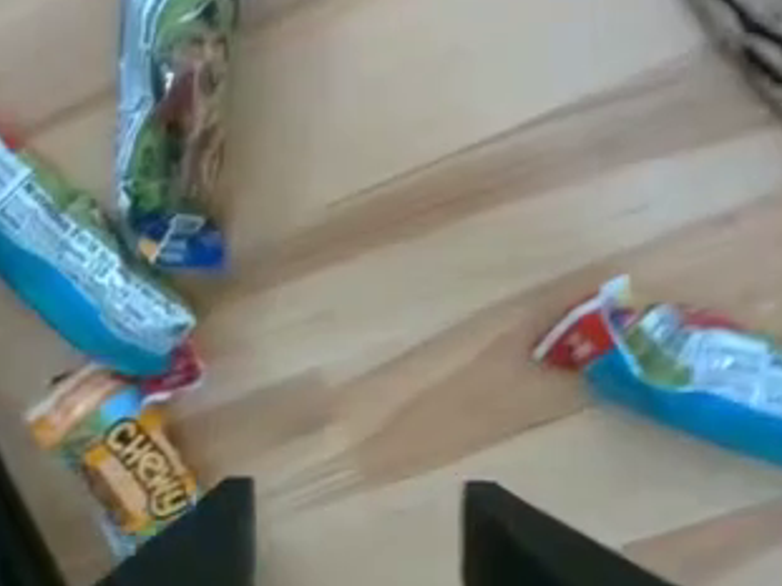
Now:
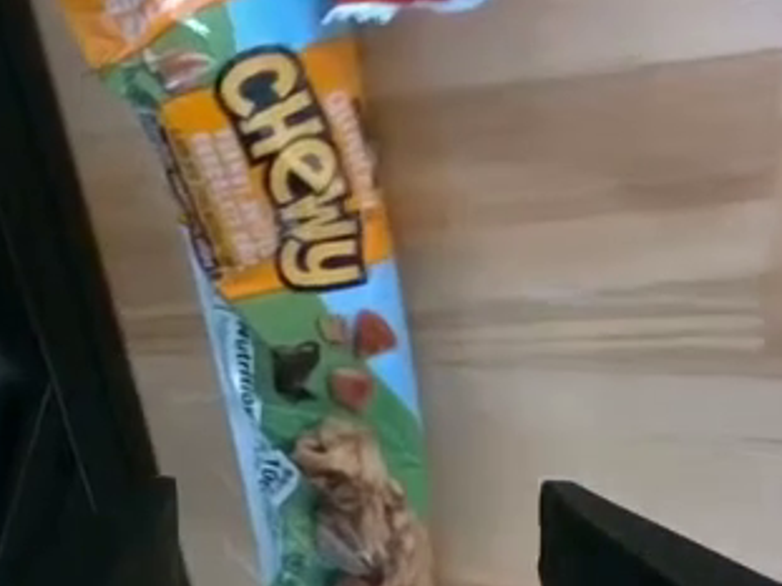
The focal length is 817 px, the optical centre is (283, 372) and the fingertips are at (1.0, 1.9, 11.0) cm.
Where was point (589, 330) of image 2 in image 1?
[294, 495]
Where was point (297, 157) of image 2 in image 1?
[146, 460]
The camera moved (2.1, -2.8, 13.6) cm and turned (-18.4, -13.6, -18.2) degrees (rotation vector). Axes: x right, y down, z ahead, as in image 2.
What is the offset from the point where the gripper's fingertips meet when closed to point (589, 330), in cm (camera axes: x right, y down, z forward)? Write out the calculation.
Same point in image 1: (294, 495)
Lens distortion: small
Corrected for the turn = (294, 495) rotated by (18.4, 13.6, 18.2) degrees = (493, 262)
Disparity in x = 493 − 589 = -96 px
Pixels from centre = 493 − 283 = 210 px
Depth = (focal length × move right − pixels from centre × move ahead) / disparity = (817 × 2.1 − 210 × 13.6) / (-96) = (1715.7 − 2856) / (-96) = -1140.3 / (-96) = 11.9 cm
Right of the camera = (x − centre x) × depth / focal length = (589 − 283) × 11.9 / 817 = 4.5 cm
Down from the camera = (y − centre y) × depth / focal length = (330 − 372) × 11.9 / 817 = -0.6 cm
From the fingertips = (right, down, depth) − fingertips = (4.5, -0.6, 11.9) − (1.0, 1.9, 11.0) = (3.5, -2.5, 0.9) cm
Between the fingers? no
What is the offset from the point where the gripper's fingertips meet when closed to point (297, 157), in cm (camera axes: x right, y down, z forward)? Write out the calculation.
Same point in image 1: (146, 460)
Lens distortion: small
Corrected for the turn = (146, 460) rotated by (18.4, 13.6, 18.2) degrees = (360, 181)
Disparity in x = 360 − 297 = 63 px
Pixels from centre = 360 − 283 = 77 px
Depth = (focal length × move right − pixels from centre × move ahead) / disparity = (817 × 2.1 − 77 × 13.6) / 63 = (1715.7 − 1047.2) / 63 = 668.5 / 63 = 10.6 cm
Right of the camera = (x − centre x) × depth / focal length = (297 − 283) × 10.6 / 817 = 0.2 cm
Down from the camera = (y − centre y) × depth / focal length = (157 − 372) × 10.6 / 817 = -2.8 cm
From the fingertips = (right, down, depth) − fingertips = (0.2, -2.8, 10.6) − (1.0, 1.9, 11.0) = (-0.8, -4.7, -0.4) cm
Between the fingers? no
